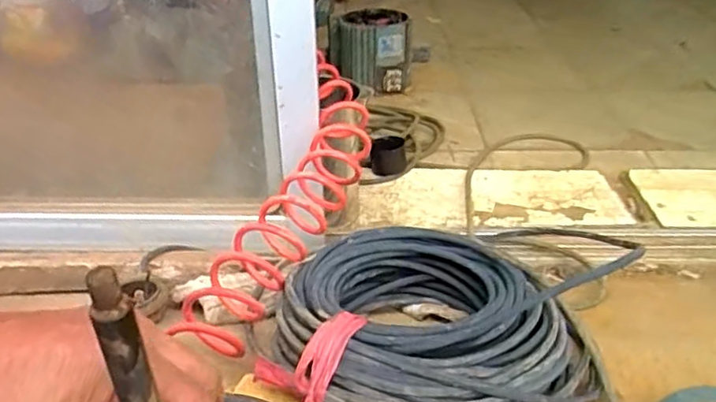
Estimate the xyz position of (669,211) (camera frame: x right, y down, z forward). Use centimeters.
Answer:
(48.8, 1.7, 94.2)

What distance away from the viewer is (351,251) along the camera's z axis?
2.142 feet

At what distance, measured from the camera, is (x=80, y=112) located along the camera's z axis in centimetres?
81.0

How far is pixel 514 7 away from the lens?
178.9 centimetres

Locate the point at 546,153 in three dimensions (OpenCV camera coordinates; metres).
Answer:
(0.351, -0.089, 1.126)

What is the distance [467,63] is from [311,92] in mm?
901

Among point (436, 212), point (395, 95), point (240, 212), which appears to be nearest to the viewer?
point (240, 212)

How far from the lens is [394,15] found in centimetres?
129.3

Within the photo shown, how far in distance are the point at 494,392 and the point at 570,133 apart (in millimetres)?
818

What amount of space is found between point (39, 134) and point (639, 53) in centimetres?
139.1

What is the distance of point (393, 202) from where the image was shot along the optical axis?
3.227 ft

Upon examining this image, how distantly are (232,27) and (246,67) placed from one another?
60mm

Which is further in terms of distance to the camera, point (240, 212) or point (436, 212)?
point (436, 212)

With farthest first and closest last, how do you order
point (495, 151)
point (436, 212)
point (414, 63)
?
point (414, 63) → point (495, 151) → point (436, 212)

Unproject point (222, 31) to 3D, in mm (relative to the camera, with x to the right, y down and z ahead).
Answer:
(-163, -204, 724)

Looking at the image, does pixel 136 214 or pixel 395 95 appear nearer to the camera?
pixel 136 214

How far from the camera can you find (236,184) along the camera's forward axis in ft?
2.679

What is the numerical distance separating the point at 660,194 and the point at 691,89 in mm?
464

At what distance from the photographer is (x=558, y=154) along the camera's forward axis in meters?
1.119

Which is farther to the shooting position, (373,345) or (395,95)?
(395,95)

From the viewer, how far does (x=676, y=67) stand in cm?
146.0

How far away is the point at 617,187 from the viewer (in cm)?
100.9

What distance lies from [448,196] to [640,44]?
899 mm
